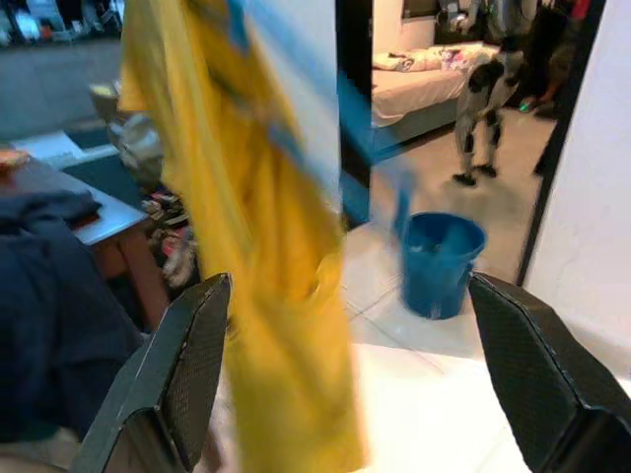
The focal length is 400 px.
ok so the point at (505,322) and the point at (18,390), which one is further away from the camera in this shot

the point at (18,390)

how far is the point at (611,184) from the point at (595,380) in real life
Roughly is fine. Spell it out.

one hundred ten centimetres

the depth at the point at (146,439)? Roughly is fine. Spell it out.

seven centimetres

Of the two, the point at (595,380) and the point at (611,184), which one is farther back?

the point at (611,184)

need distance the point at (525,333) to the point at (18,390)
Roughly is fine. Spell it out.

sixty centimetres

